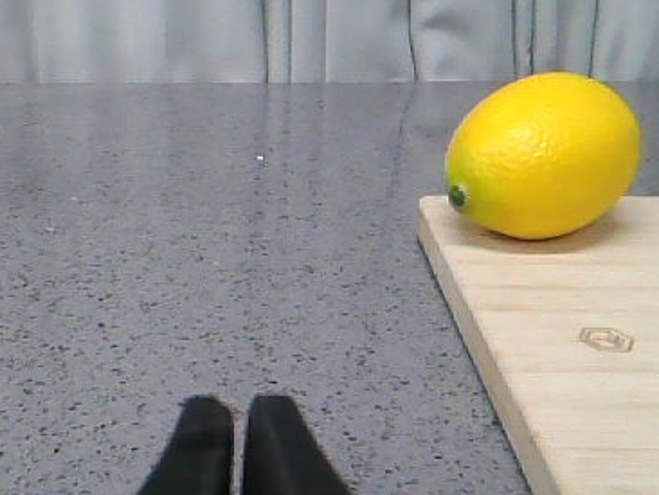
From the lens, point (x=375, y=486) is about 26 cm away.
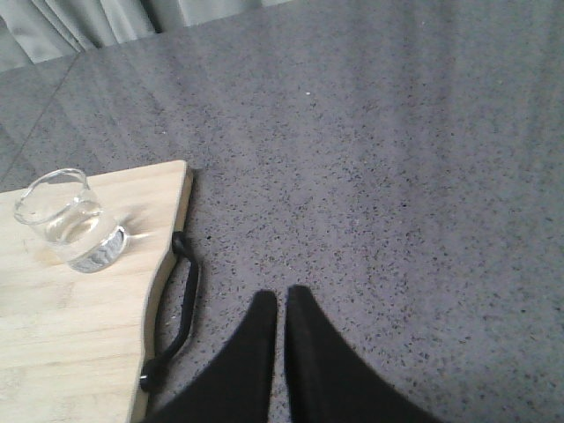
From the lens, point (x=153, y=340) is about 27 cm away.
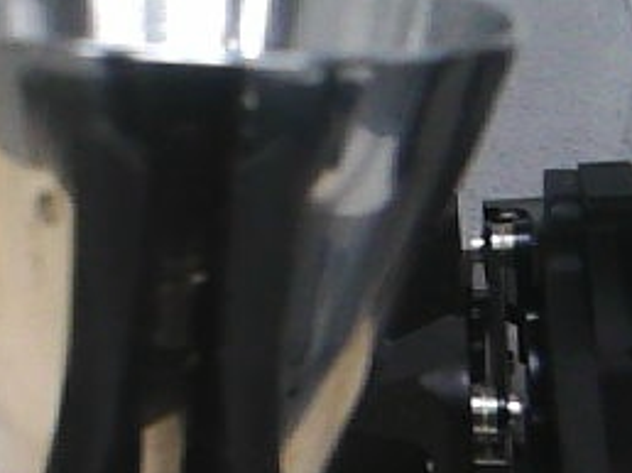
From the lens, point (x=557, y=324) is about 22 cm away.
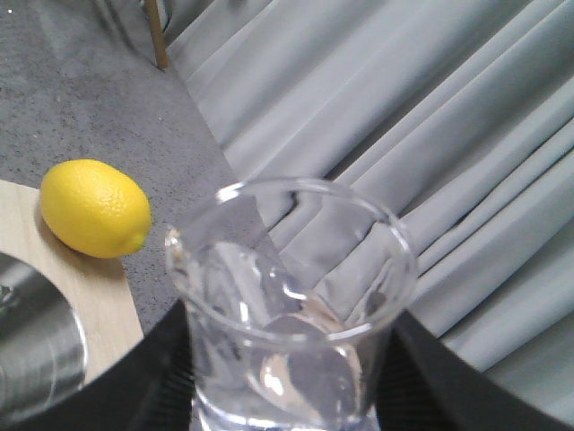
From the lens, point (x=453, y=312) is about 53 cm away.
